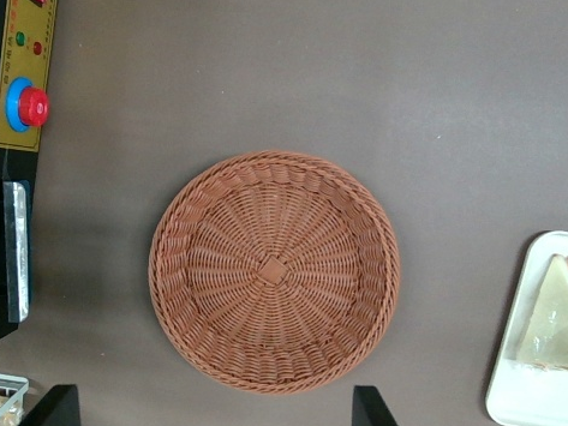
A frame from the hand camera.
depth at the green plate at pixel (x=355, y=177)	can't see any green plate
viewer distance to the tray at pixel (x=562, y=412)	24 inches
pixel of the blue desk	not in the image
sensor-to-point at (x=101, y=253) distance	23 inches
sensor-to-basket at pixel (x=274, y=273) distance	23 inches
